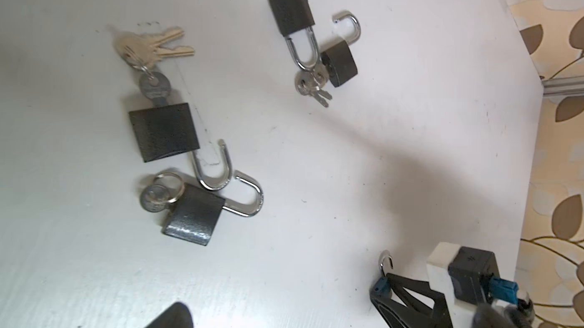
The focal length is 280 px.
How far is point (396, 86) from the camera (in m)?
0.329
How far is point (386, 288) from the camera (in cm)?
32.1
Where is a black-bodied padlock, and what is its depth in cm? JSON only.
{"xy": [196, 206], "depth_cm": 17.9}
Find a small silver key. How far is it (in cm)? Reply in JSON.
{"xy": [154, 82], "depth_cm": 16.6}
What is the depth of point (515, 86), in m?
0.604
